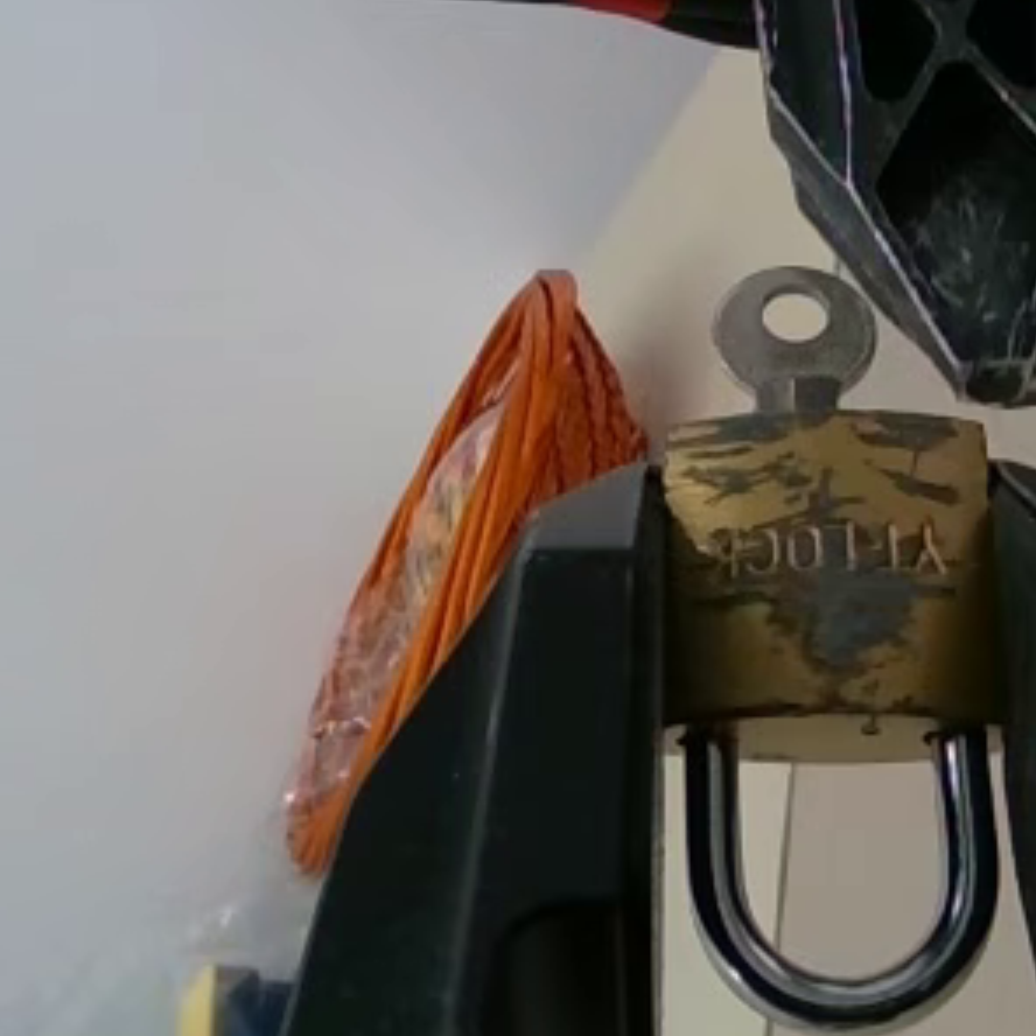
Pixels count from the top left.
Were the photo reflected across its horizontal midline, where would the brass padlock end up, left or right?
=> right
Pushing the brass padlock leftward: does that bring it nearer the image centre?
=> yes
